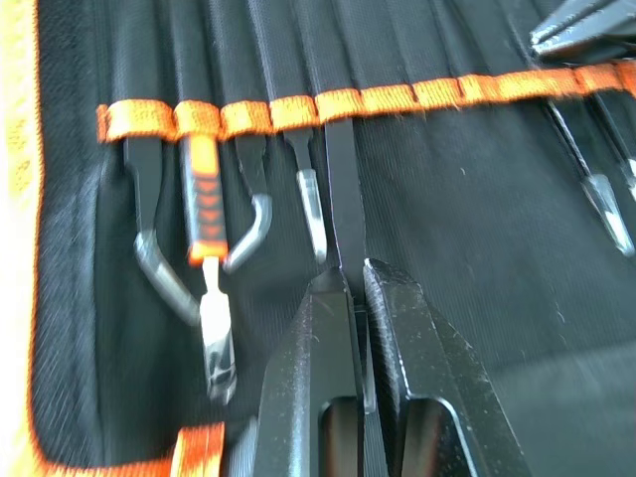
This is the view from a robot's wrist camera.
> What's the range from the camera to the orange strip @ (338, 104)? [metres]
It's 0.119 metres away.
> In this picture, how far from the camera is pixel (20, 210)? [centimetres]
Maybe 9.7 centimetres.
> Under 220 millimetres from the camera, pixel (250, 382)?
yes
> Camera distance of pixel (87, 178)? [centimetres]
Its depth is about 10.4 centimetres.
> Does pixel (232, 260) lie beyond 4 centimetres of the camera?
yes
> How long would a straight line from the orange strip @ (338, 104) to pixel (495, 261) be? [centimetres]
That's roughly 6.7 centimetres.
